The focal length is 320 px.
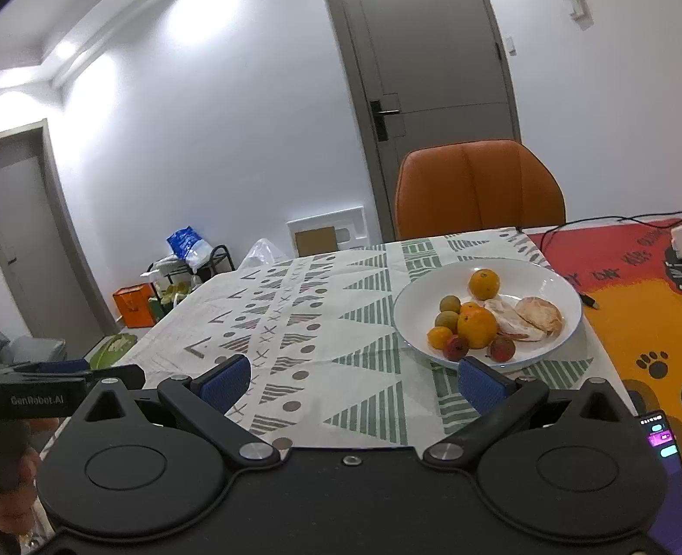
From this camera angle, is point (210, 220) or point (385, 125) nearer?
point (385, 125)

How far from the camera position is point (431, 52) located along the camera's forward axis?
1.397 meters

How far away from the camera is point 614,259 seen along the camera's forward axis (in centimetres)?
38.3

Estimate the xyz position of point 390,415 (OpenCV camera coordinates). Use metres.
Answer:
(0.042, 0.121, 0.263)

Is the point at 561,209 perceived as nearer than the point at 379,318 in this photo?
No

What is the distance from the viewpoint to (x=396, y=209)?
78.5 cm

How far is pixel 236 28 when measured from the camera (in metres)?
1.454

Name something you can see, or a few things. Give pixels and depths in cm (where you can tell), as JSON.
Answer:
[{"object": "orange-red mat", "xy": [638, 306]}, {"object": "smaller orange", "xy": [484, 284], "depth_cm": 36.3}, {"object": "small yellow-orange fruit", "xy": [439, 337], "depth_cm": 31.0}, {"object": "white plate", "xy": [547, 275], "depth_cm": 33.2}]

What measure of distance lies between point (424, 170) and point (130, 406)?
0.851 meters

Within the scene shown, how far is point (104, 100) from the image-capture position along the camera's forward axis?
67.76 inches

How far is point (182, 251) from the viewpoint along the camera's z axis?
1.928 meters

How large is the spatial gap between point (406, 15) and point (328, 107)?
0.715 m

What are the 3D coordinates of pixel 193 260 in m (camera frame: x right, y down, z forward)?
(-0.947, -0.107, 1.928)

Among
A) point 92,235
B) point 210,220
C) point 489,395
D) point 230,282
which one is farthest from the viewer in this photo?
point 92,235

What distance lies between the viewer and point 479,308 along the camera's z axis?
0.996ft

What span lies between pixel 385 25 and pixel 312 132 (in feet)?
2.491

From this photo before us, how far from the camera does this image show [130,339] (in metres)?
2.218

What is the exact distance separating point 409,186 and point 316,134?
1122mm
